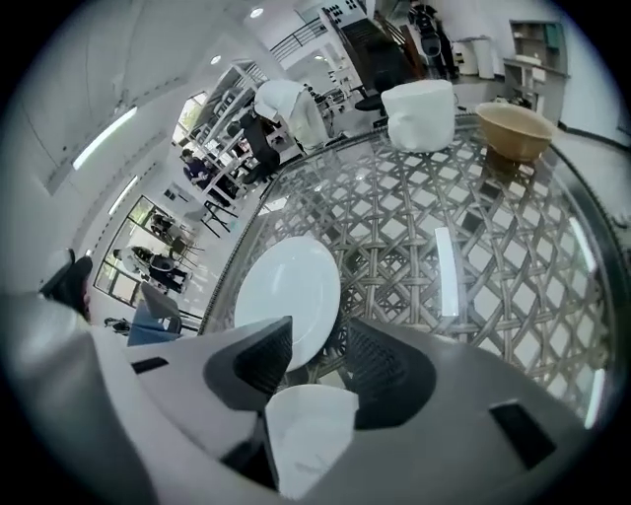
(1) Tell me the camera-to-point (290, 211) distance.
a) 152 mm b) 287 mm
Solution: b) 287 mm
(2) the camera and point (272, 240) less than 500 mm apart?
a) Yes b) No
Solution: a) Yes
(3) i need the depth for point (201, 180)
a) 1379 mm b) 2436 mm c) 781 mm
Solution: b) 2436 mm
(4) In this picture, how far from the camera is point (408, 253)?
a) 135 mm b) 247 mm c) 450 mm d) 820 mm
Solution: a) 135 mm
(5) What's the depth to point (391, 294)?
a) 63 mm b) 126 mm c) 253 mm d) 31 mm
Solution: b) 126 mm
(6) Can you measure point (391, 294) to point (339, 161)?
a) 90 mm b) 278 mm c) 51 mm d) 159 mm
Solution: b) 278 mm
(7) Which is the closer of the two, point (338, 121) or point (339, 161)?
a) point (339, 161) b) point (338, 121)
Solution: a) point (339, 161)
